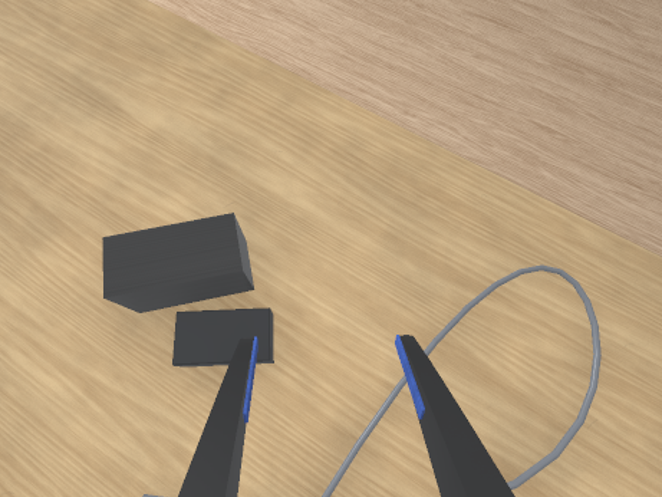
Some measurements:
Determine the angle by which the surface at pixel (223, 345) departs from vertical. approx. 90°
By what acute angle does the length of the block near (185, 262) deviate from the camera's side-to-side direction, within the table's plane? approx. 13°
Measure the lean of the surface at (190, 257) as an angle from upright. approx. 90°
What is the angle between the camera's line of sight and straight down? approx. 21°
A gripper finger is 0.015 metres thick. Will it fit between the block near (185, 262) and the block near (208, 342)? no
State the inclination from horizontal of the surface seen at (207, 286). approx. 90°
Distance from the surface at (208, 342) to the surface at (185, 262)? approx. 0.043 metres
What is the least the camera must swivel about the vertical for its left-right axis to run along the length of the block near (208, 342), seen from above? approx. 4°
